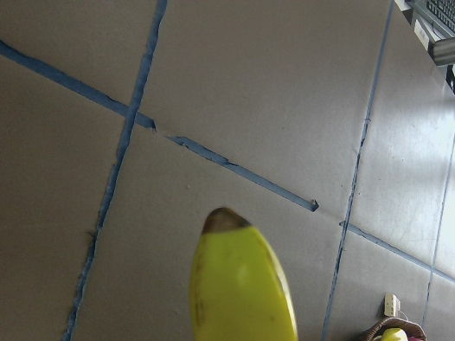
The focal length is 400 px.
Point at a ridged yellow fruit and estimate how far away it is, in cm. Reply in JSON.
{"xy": [241, 307], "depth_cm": 13.9}
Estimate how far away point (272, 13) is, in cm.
47.3
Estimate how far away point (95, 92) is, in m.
0.330
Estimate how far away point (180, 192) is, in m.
0.398
